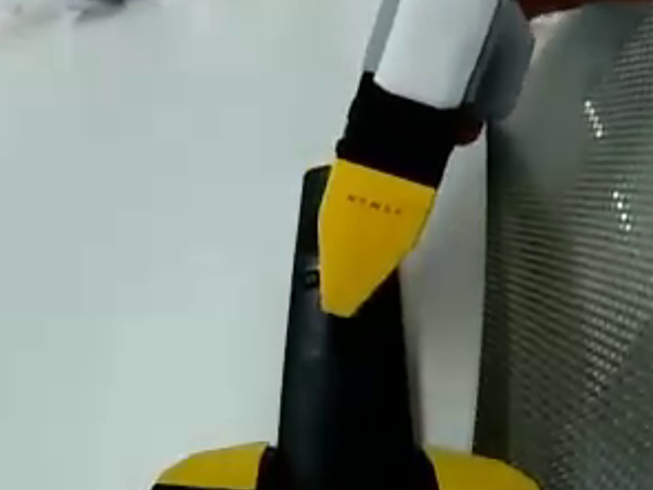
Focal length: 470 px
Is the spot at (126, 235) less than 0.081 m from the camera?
No.

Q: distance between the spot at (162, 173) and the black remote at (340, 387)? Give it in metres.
0.152

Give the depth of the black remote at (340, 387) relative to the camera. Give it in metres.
0.129

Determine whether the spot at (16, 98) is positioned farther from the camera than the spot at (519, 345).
Yes.

